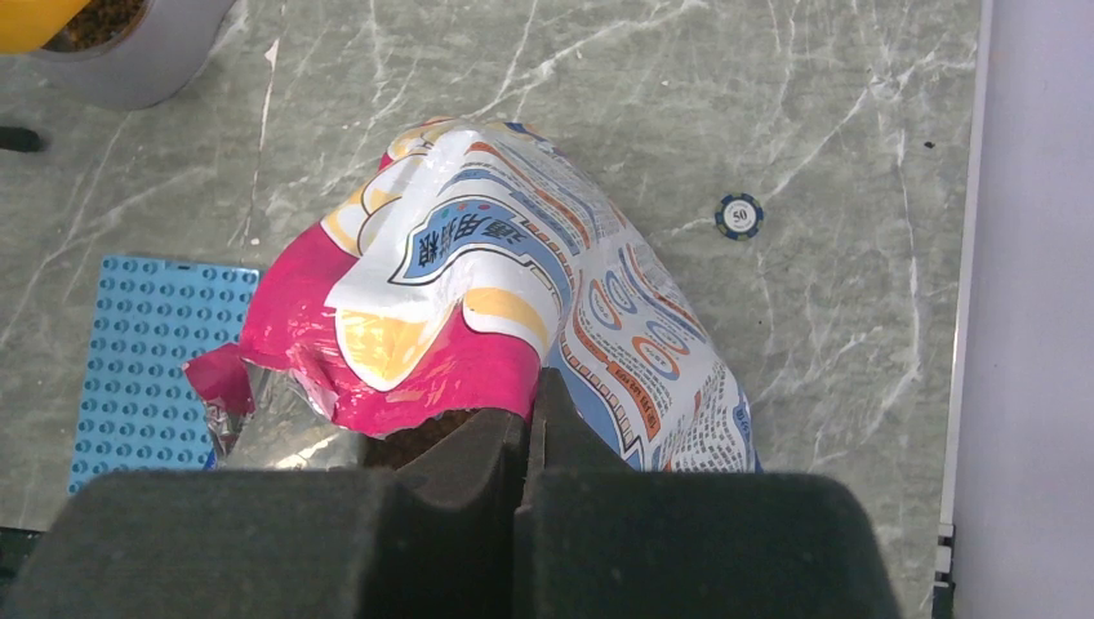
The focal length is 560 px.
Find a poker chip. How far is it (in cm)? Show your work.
Position in the image: (738, 218)
Edges: (715, 216), (763, 216)
Apparent size = 763 − 715 = 48 px
Physical size ≈ 4.0 cm
Depth = focal length × physical size ÷ apparent size = 560 × 4.0 ÷ 48 = 46.7 cm
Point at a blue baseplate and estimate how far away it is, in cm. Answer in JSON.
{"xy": [169, 303], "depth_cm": 44.1}
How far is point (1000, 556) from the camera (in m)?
0.438
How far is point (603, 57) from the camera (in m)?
0.477
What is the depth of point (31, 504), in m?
0.450
